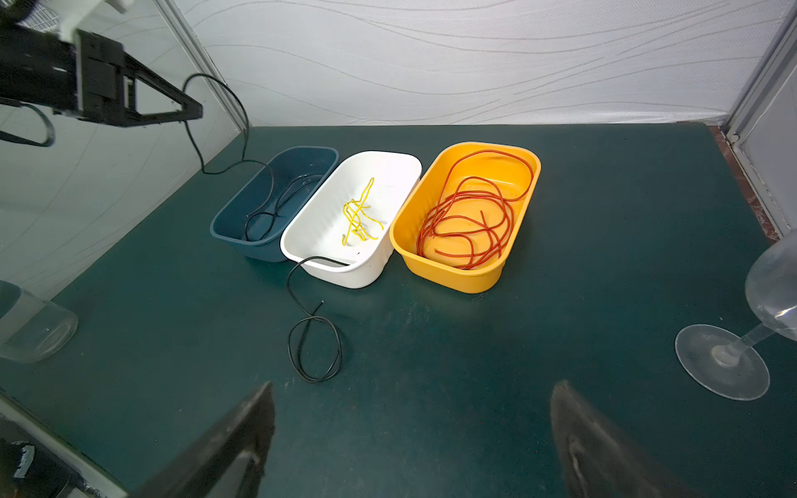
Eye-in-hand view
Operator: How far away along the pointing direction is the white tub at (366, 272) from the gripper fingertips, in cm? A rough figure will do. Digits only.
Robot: 27
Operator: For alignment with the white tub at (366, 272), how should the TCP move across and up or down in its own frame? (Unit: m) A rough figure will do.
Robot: left by 0.06 / down by 0.12
